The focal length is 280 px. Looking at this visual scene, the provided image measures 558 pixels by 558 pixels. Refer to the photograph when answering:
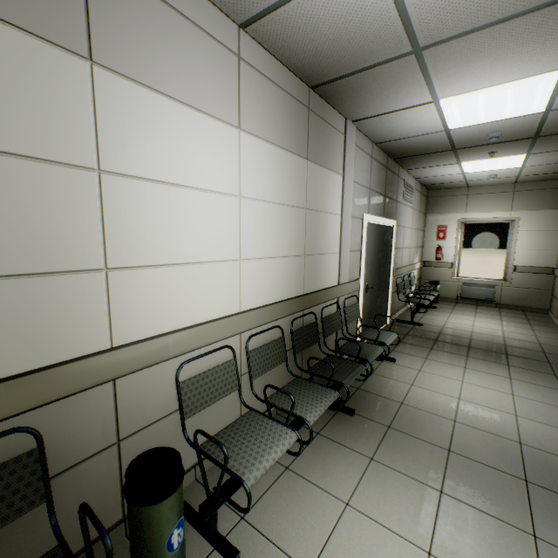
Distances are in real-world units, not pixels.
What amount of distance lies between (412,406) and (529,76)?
3386mm

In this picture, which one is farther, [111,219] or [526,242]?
[526,242]

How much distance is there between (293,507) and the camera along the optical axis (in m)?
1.87

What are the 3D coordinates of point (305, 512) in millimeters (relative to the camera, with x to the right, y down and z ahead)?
(175, 1539, 1841)

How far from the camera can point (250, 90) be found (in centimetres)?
218

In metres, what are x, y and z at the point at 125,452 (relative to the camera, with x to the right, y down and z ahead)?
(-0.91, 1.03, 1.65)

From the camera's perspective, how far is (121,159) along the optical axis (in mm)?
1484

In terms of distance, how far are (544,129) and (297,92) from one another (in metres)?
3.56

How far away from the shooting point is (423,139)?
13.8 ft

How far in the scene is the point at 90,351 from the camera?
145cm

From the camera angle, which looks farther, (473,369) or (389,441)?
(473,369)

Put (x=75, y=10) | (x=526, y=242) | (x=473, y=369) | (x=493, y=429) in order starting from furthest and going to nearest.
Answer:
1. (x=526, y=242)
2. (x=473, y=369)
3. (x=493, y=429)
4. (x=75, y=10)

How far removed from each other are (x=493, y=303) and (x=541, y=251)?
5.56ft

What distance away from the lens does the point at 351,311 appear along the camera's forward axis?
4105 mm

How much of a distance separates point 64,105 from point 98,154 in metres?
0.22

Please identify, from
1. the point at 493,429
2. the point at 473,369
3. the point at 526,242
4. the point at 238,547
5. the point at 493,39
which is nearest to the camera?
the point at 238,547

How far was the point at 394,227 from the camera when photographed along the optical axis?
18.8 feet

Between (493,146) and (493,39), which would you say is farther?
(493,146)

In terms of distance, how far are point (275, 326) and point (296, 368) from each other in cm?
79

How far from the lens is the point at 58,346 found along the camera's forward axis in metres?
1.34

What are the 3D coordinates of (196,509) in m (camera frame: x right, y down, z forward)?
(-0.55, 1.53, 1.85)

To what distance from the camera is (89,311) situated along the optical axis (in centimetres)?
143

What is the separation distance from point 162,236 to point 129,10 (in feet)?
3.83
